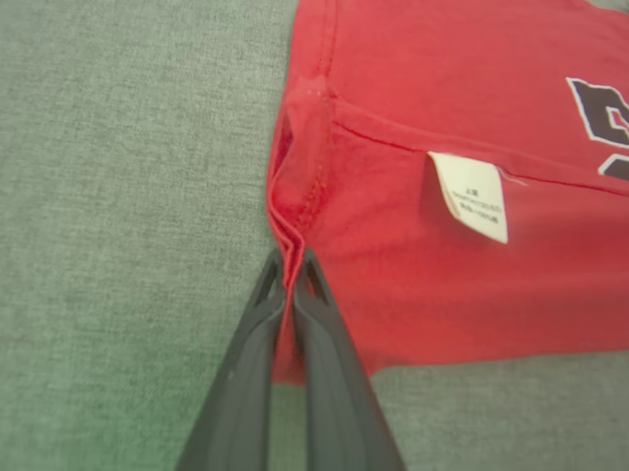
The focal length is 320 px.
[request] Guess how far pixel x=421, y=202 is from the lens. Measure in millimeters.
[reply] 125 mm
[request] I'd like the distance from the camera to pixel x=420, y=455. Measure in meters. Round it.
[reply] 0.10 m
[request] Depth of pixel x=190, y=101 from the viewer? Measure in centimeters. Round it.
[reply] 12 cm
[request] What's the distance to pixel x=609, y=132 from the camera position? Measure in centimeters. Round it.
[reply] 17 cm
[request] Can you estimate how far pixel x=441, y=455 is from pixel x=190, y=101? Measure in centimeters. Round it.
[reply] 15 cm
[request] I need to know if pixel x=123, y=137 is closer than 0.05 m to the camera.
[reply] no
